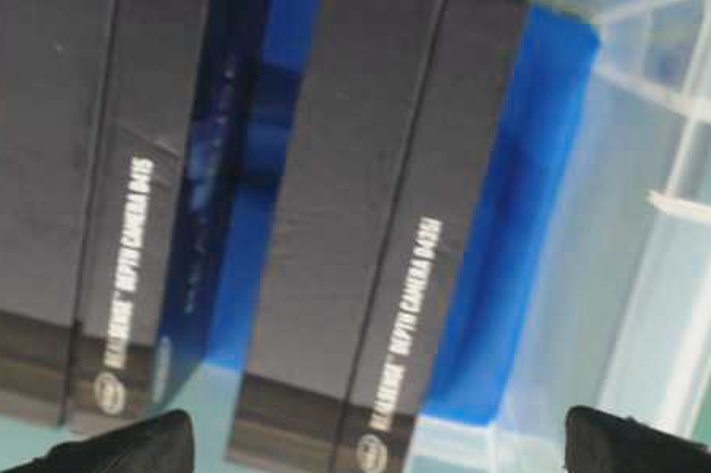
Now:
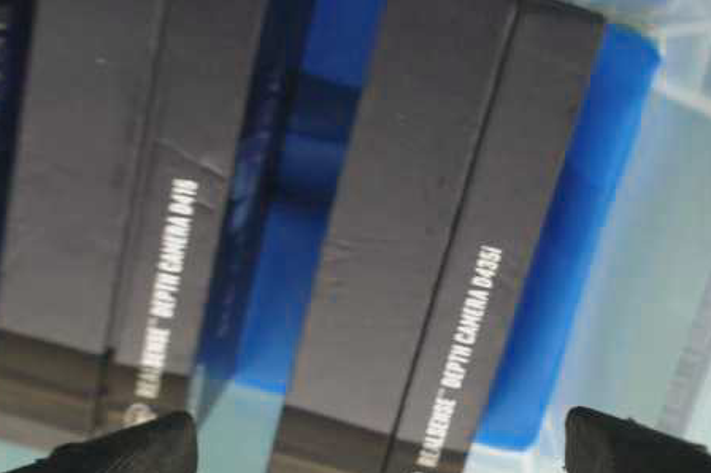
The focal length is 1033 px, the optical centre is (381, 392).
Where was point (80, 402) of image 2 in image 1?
[52, 373]
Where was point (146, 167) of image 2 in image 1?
[105, 148]
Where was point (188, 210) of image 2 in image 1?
[145, 188]
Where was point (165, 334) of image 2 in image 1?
[129, 306]
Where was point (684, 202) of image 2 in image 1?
[614, 173]
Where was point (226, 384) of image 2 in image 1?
[200, 361]
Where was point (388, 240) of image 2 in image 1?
[334, 214]
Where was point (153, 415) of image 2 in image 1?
[119, 386]
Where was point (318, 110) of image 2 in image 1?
[279, 96]
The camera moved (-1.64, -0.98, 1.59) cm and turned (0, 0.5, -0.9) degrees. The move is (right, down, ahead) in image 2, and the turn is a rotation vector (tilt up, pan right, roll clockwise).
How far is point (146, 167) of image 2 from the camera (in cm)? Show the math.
In image 1: (105, 148)
Lens distortion: small
Corrected for the turn = (105, 148) rotated by (0, -0.5, 0.9) degrees = (99, 143)
Parallax in x = 99 - 146 = -47 px
Pixels from centre = 99 - 381 = -282 px
Depth = (focal length · move right - pixels from centre · move ahead) / parallax = (1033 · (-1.64) - (-282) · 1.59) / (-47) = (-1694.12 - (-448.38)) / (-47) = -1245.74 / (-47) = 26.5 cm
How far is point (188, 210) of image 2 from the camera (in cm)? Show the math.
In image 1: (145, 188)
Lens distortion: small
Corrected for the turn = (145, 188) rotated by (0, -0.5, 0.9) degrees = (139, 184)
Parallax in x = 139 - 188 = -49 px
Pixels from centre = 139 - 381 = -242 px
Depth = (focal length · move right - pixels from centre · move ahead) / parallax = (1033 · (-1.64) - (-242) · 1.59) / (-49) = (-1694.12 - (-384.78)) / (-49) = -1309.34 / (-49) = 26.7 cm
